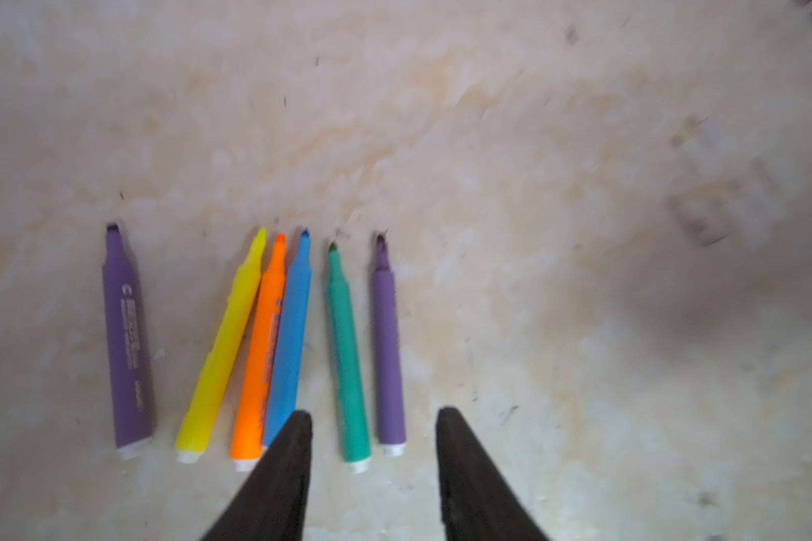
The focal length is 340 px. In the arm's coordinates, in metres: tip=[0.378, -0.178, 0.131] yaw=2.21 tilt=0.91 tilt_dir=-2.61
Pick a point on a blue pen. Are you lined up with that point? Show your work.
Blue pen: at (284, 385)
Going straight down, the gripper lands at: (345, 416)
Gap right in the image: about -0.035 m
Gap up in the image: about 0.015 m
Image right, in the arm's axes = (cos(yaw), sin(yaw)) = (cos(2.21), sin(2.21)) = (-0.597, 0.803)
Image up, in the arm's axes = (-sin(yaw), cos(yaw)) = (-0.803, -0.597)
Move = gap right * image right + gap up * image up = -0.035 * (-0.597, 0.803) + 0.015 * (-0.803, -0.597) = (0.009, -0.037) m
Goal = tip + move = (0.378, -0.178) + (0.009, -0.037) = (0.387, -0.215) m
Distance to move = sqrt(0.009^2 + (-0.037)^2) = 0.038 m
Lined up (within 0.02 m)? 0.038 >= 0.02, so no
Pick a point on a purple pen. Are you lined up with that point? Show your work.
Purple pen: at (384, 293)
Going straight down, the gripper lands at: (345, 416)
Gap right in the image: about 0.023 m
Gap up in the image: about 0.065 m
Image right, in the arm's axes = (cos(yaw), sin(yaw)) = (cos(2.21), sin(2.21)) = (-0.597, 0.803)
Image up, in the arm's axes = (-sin(yaw), cos(yaw)) = (-0.803, -0.597)
Move = gap right * image right + gap up * image up = 0.023 * (-0.597, 0.803) + 0.065 * (-0.803, -0.597) = (-0.066, -0.020) m
Goal = tip + move = (0.378, -0.178) + (-0.066, -0.020) = (0.312, -0.198) m
Distance to move = sqrt((-0.066)^2 + (-0.020)^2) = 0.069 m
Lined up (within 0.02 m)? 0.069 >= 0.02, so no
